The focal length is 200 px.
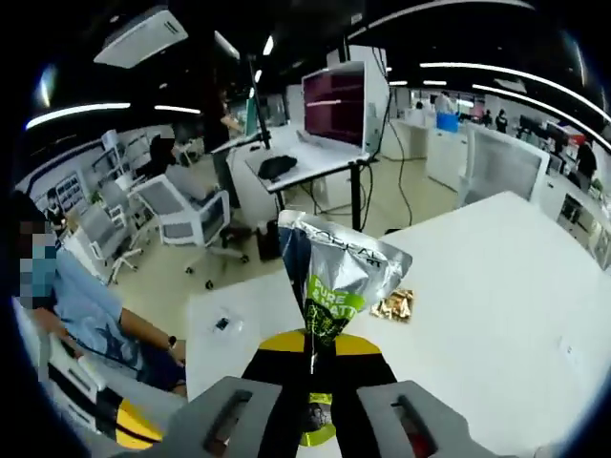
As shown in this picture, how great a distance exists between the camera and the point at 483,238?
36.1 centimetres

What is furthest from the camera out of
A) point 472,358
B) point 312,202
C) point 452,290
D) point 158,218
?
point 312,202

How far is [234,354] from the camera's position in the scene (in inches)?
9.18

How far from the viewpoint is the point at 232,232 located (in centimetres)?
166.5

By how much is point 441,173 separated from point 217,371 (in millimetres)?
2886

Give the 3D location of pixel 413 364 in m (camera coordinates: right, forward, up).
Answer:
(0.120, 0.198, -0.157)

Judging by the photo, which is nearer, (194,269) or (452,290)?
(452,290)

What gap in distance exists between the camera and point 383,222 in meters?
1.757

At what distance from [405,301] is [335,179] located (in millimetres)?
1646

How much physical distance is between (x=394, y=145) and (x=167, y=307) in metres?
3.706

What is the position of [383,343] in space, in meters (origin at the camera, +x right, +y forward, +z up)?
(0.085, 0.230, -0.137)

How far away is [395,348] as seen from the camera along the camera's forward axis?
0.221 m

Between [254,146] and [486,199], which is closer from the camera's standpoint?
[486,199]

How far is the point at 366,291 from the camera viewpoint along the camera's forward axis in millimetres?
105

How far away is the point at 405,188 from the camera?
2.292 metres

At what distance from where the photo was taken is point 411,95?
3853 millimetres

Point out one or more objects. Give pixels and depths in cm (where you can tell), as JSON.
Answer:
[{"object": "white table", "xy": [496, 315]}, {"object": "silver sachet", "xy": [336, 272], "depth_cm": 10.5}, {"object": "small gold packet", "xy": [393, 305], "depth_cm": 27.4}, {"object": "monitor", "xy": [334, 100], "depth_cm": 44.6}, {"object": "person", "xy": [86, 305]}]

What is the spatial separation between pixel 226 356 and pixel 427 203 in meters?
2.233
